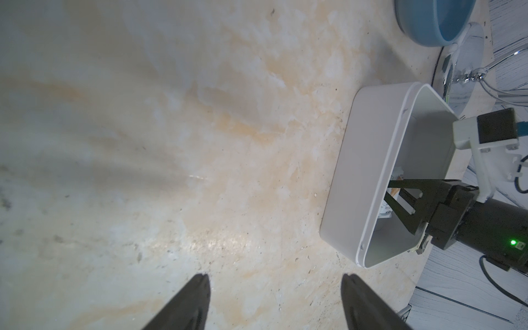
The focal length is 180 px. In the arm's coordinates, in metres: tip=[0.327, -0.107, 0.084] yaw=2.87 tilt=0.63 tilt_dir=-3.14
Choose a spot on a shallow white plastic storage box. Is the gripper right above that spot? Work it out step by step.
Shallow white plastic storage box: pixel (398, 132)
Spot straight below the gripper: (219, 214)
Offset right in the image ~ 0.145 m
Offset up in the image ~ 0.057 m
Image right, in the arm's axes = (cos(yaw), sin(yaw)) = (cos(2.87), sin(2.87)) = (-0.963, 0.268)
Image up, in the arm's axes = (-sin(yaw), cos(yaw)) = (-0.268, -0.963)
Move = offset right * image right + offset up * image up = 0.145 * (-0.963, 0.268) + 0.057 * (-0.268, -0.963) = (-0.155, -0.016) m
Target = tip + move = (0.327, -0.107) + (-0.155, -0.016) = (0.172, -0.123) m
Length of the move = sqrt((-0.155)**2 + (-0.016)**2) = 0.156 m
Lined up (within 0.02 m)? 0.156 >= 0.02, so no
